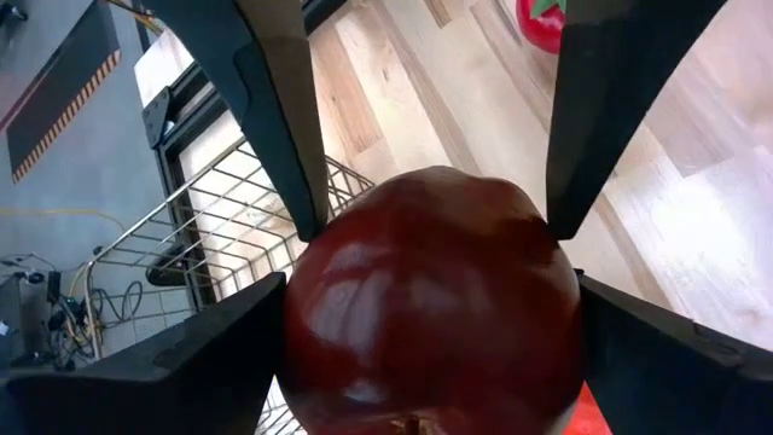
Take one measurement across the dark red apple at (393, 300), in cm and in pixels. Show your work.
Real size ≈ 6.4 cm
Edge pixels: (286, 300), (579, 300)
Apparent size = 579 − 286 = 293 px
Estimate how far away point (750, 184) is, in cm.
23.3
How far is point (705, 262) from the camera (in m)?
0.241
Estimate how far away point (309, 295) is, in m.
0.080
